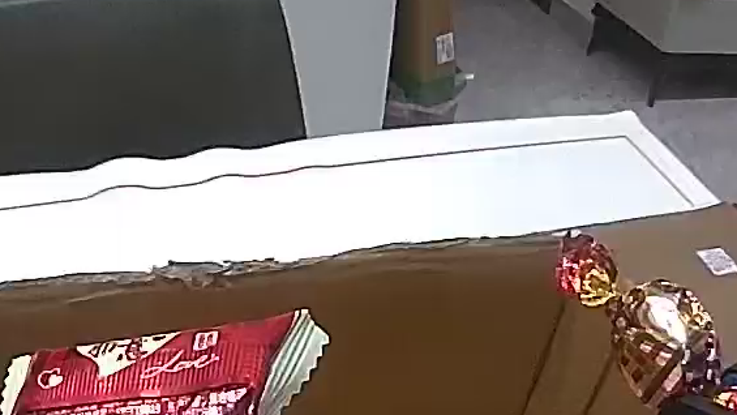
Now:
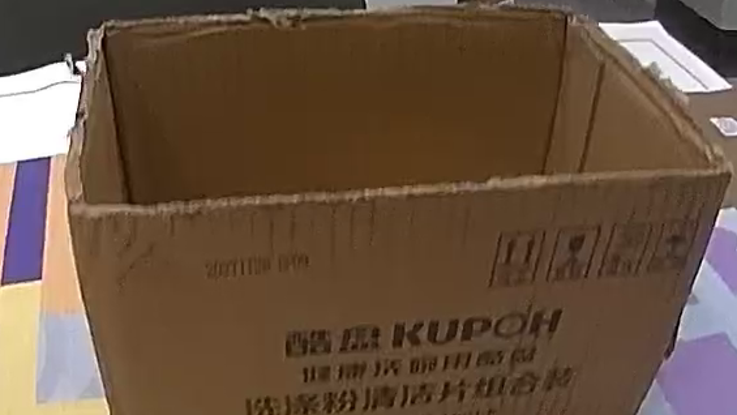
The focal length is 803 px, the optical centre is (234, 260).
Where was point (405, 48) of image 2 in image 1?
[366, 302]
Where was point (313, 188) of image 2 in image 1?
out of view
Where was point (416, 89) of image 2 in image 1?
[377, 344]
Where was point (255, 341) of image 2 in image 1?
out of view
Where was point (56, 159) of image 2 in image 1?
out of view
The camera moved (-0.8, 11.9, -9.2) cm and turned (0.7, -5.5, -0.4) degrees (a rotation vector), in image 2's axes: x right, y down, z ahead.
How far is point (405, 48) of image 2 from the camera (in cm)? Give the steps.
Same point in image 1: (366, 302)
Lens distortion: too large to triangulate
Depth by eye ≈ 36.6 cm
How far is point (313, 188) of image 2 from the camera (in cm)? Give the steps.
Same point in image 1: out of view, so can't triangulate
Depth by eye ≈ 41.2 cm
